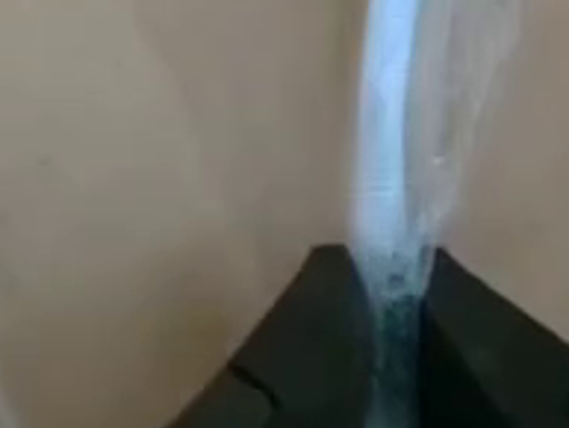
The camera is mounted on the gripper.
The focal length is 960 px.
The distance between the camera and the surface at (414, 240) comes out to 0.12m.
In the depth comparison of the surface at (352, 90) and the surface at (272, 376), the closer one is the surface at (272, 376).
Between the surface at (476, 420) and the surface at (19, 87), the one lying at greater depth is the surface at (19, 87).
